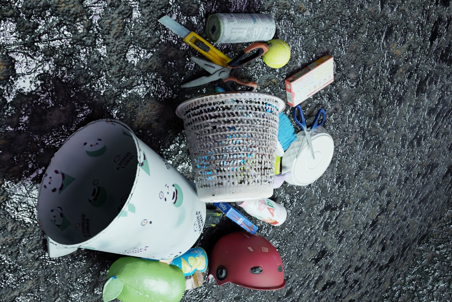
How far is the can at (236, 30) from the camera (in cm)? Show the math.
Edge pixels: (205, 28), (275, 28)
Real span ≈ 14.6 cm
Span in the image = 275 - 205 = 70 px
Focal length ≈ 380 px
Distance from the camera = focal length × real span / span in the image = 380 × 14.6 / 70 = 79.3 cm
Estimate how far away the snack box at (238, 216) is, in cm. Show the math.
Edge pixels: (214, 202), (255, 232)
Real span ≈ 13.9 cm
Span in the image = √((255 - 214)² + (232 - 202)²) = 51 px
Distance from the camera = focal length × real span / span in the image = 380 × 13.9 / 51 = 103.6 cm
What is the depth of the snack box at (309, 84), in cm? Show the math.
Edge pixels: (286, 95), (333, 65)
Real span ≈ 14.8 cm
Span in the image = √((333 - 286)² + (95 - 65)²) = 56 px
Distance from the camera = focal length × real span / span in the image = 380 × 14.8 / 56 = 100.4 cm
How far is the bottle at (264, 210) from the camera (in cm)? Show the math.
Edge pixels: (236, 202), (283, 222)
Real span ≈ 15.2 cm
Span in the image = √((283 - 236)² + (222 - 202)²) = 51 px
Distance from the camera = focal length × real span / span in the image = 380 × 15.2 / 51 = 113.3 cm
